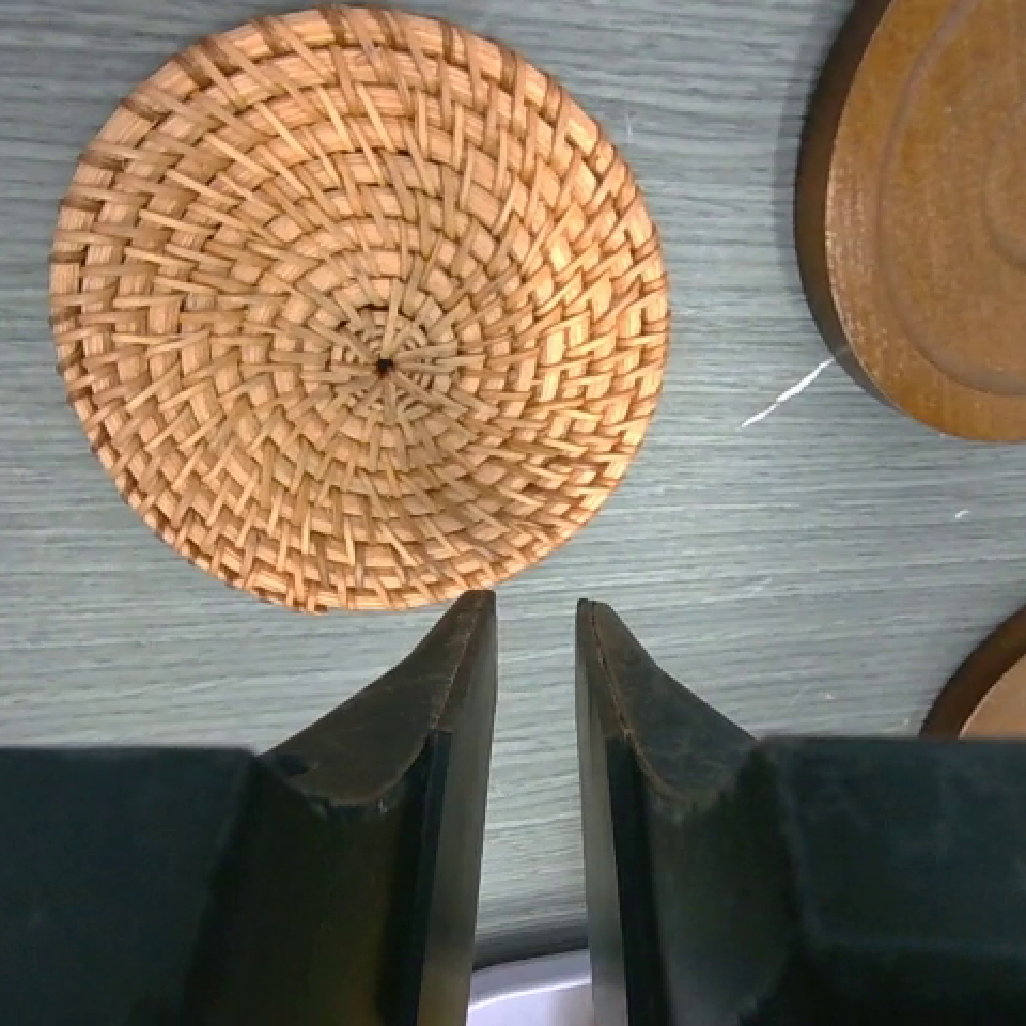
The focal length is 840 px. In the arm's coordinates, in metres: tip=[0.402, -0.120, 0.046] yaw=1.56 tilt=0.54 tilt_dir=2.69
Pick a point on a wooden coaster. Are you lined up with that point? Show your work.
Wooden coaster: at (1016, 159)
Spot straight below the gripper: (503, 556)
Error right in the picture ≈ 0.098 m
Error up in the picture ≈ 0.077 m
Picture right, in the arm's axes = (cos(yaw), sin(yaw)) = (cos(1.56), sin(1.56)) = (0.011, 1.000)
Picture up, in the arm's axes = (-sin(yaw), cos(yaw)) = (-1.000, 0.011)
Move = error right · picture right + error up · picture up = 0.098 · (0.011, 1.000) + 0.077 · (-1.000, 0.011) = (-0.076, 0.099) m
Target = tip + move = (0.402, -0.120) + (-0.076, 0.099) = (0.326, -0.021) m
Distance to move = √((-0.076)² + 0.099²) = 0.125 m
Lined up (within 0.02 m)? 0.125 ≥ 0.02, so no
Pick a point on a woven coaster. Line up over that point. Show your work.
Woven coaster: at (360, 278)
Spot straight below the gripper: (503, 556)
Error right in the picture ≈ -0.026 m
Error up in the picture ≈ 0.056 m
Picture right, in the arm's axes = (cos(yaw), sin(yaw)) = (cos(1.56), sin(1.56)) = (0.011, 1.000)
Picture up, in the arm's axes = (-sin(yaw), cos(yaw)) = (-1.000, 0.011)
Move = error right · picture right + error up · picture up = -0.026 · (0.011, 1.000) + 0.056 · (-1.000, 0.011) = (-0.056, -0.025) m
Target = tip + move = (0.402, -0.120) + (-0.056, -0.025) = (0.346, -0.145) m
Distance to move = √((-0.056)² + (-0.025)²) = 0.061 m
Lined up before moving (within 0.02 m)? 0.061 ≥ 0.02, so no
